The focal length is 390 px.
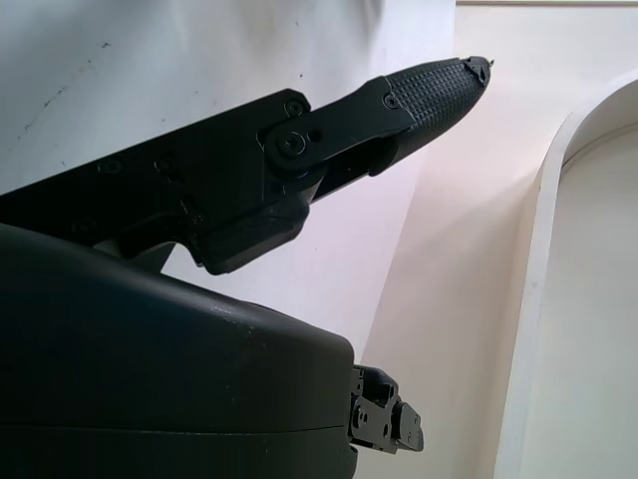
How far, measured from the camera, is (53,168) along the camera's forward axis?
0.115m

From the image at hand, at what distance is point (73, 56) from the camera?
0.376 ft

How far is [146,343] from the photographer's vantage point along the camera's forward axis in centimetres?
5.5

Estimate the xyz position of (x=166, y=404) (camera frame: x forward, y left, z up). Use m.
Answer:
(0.056, 0.023, -0.024)

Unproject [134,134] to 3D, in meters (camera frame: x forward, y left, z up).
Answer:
(0.139, 0.069, 0.038)

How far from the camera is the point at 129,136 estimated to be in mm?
137

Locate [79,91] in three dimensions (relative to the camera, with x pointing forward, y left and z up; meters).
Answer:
(0.118, 0.076, 0.046)

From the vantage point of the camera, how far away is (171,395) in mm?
57

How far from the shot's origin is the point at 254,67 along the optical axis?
19.9 centimetres

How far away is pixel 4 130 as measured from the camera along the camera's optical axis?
0.102 metres

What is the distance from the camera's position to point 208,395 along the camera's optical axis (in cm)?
6.1

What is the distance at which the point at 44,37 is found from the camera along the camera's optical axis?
0.350 feet
